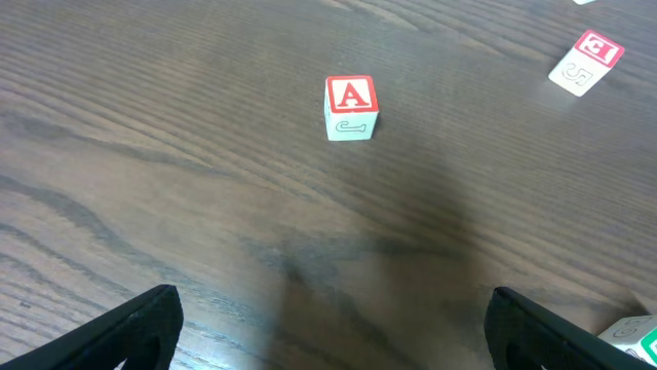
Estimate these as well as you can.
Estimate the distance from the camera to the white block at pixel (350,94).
20.7 centimeters
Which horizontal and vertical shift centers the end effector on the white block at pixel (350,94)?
Right 1.2 centimeters; up 3.2 centimeters
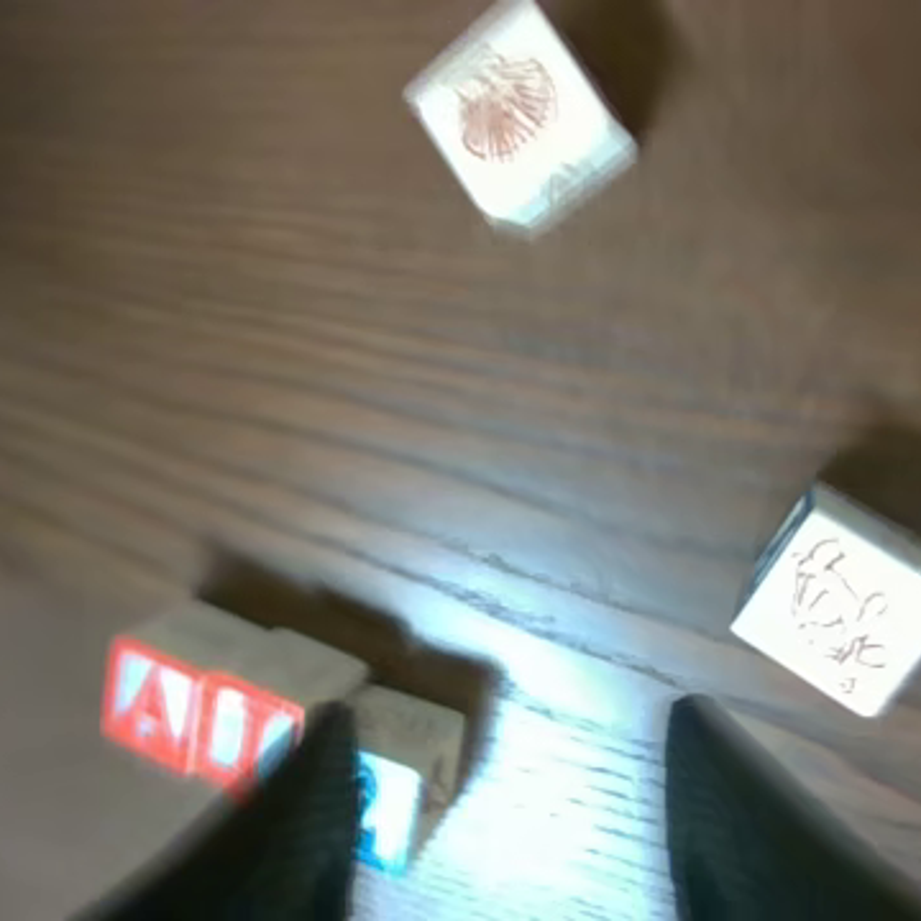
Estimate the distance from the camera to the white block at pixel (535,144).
15.8 centimeters
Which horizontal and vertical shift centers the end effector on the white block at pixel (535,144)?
Right 0.6 centimeters; up 6.0 centimeters
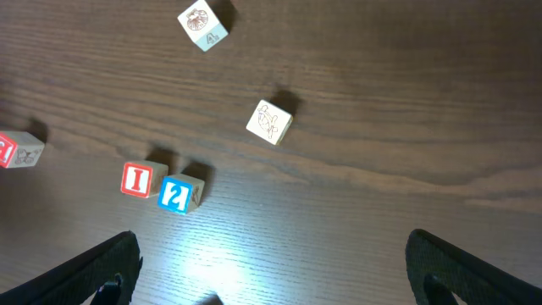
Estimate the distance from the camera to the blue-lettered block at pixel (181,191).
25.3 centimeters
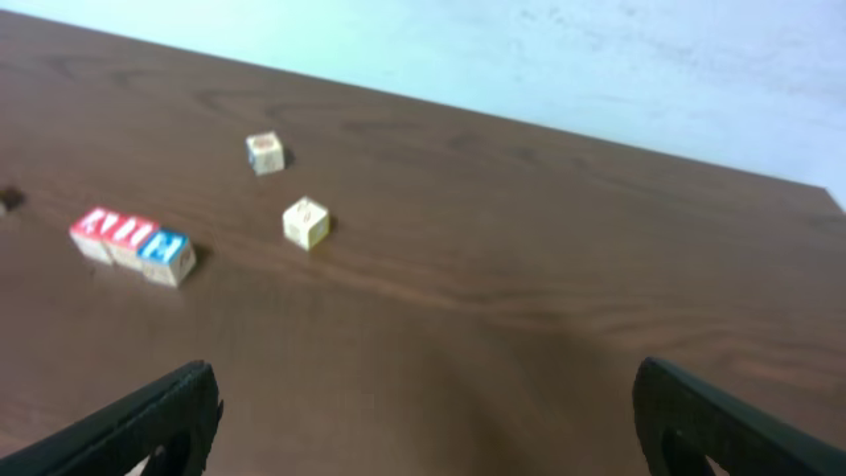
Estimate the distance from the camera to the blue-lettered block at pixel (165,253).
33.9 centimeters
